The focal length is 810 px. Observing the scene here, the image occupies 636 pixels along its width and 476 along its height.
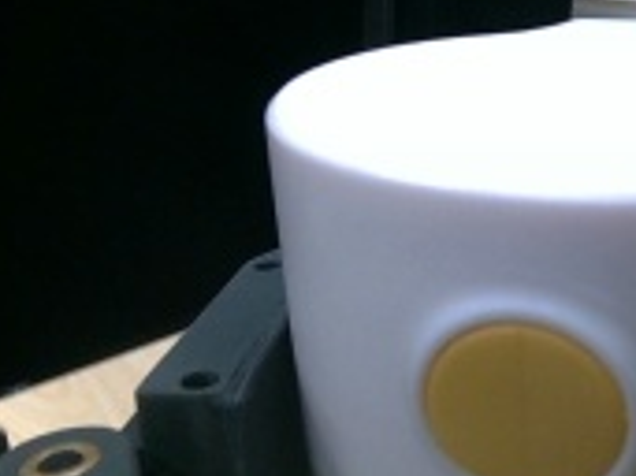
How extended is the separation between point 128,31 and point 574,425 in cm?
138.2

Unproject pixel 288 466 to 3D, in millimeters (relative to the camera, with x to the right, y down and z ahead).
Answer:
(-3, 23, 85)

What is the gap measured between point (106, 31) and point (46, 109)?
150 mm

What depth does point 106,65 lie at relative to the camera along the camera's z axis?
1350mm

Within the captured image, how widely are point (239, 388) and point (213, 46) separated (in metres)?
1.443

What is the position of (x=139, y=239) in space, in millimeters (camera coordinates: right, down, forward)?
(-286, 4, 1457)

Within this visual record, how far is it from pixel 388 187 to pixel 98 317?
4.684 feet

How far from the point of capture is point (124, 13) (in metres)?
1.353

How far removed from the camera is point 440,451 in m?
0.063

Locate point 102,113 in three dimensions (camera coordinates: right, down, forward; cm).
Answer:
(-32.1, -19.3, 136.4)

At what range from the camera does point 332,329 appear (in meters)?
0.069

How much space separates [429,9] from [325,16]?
203 mm

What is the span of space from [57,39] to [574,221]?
133.1 cm

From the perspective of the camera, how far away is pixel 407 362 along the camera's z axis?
0.203 ft

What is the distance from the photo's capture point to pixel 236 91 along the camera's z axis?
1515mm

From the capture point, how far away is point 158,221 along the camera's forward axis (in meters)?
1.469

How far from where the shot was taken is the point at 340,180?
6.2 centimetres

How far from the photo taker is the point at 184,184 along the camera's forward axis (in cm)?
148.6
